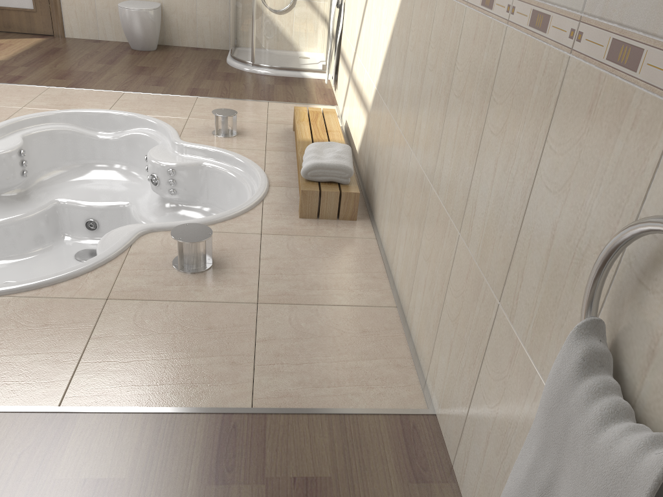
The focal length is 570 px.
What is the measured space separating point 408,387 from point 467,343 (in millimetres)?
367

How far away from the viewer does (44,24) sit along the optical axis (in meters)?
5.33

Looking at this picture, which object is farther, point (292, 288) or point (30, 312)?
point (292, 288)

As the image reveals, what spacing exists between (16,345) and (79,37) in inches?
180

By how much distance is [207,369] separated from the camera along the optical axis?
167 centimetres

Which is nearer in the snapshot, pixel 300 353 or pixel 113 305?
pixel 300 353

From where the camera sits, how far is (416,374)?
5.69 ft

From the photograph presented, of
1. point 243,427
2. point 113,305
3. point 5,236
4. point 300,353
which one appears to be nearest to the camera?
point 243,427

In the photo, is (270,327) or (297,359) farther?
(270,327)

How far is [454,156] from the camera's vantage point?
152cm

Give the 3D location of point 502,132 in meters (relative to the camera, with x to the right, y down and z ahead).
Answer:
(0.36, -0.25, 1.22)

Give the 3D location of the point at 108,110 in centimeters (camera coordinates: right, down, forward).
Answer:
(-139, -86, 358)

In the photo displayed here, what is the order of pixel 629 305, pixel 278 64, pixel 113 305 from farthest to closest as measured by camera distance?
pixel 278 64 > pixel 113 305 > pixel 629 305

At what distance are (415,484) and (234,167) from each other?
2133mm

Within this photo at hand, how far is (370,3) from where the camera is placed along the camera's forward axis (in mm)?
2951

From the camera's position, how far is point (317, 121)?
3.38 meters

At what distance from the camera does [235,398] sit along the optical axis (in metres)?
1.58

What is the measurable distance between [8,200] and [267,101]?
1806 millimetres

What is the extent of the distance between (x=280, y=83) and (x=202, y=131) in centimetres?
137

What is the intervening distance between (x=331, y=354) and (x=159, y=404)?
53 cm

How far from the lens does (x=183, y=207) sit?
3.29 meters

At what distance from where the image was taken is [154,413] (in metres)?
1.51

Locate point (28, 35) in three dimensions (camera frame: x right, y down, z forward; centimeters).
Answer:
(-281, -198, 532)
